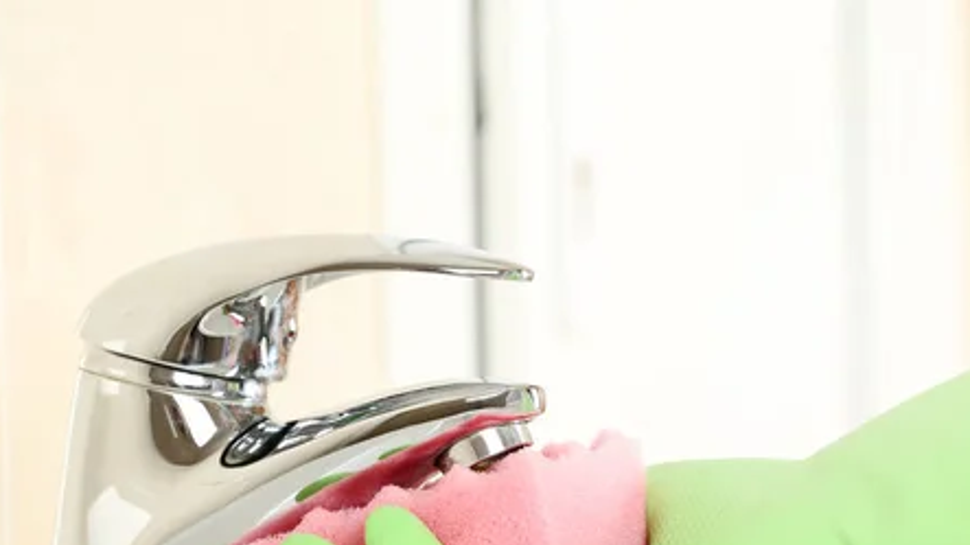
The estimate for the length of the faucet lever handle is 0.108 m.
The sponge seen at column 478, row 519 appears at a camera distance of 0.553 m.
